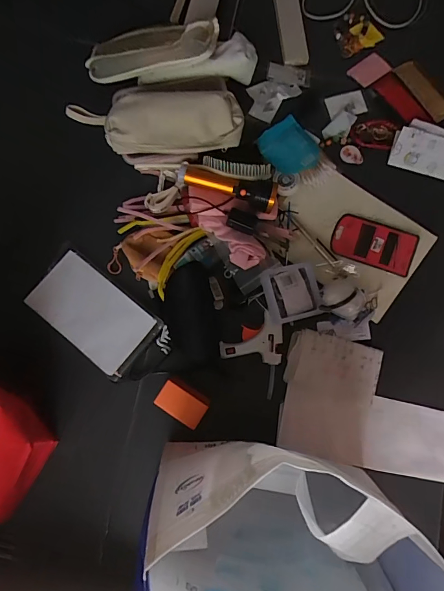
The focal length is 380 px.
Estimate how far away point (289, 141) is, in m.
0.674
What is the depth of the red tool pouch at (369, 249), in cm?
67.0
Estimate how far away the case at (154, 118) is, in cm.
63.0
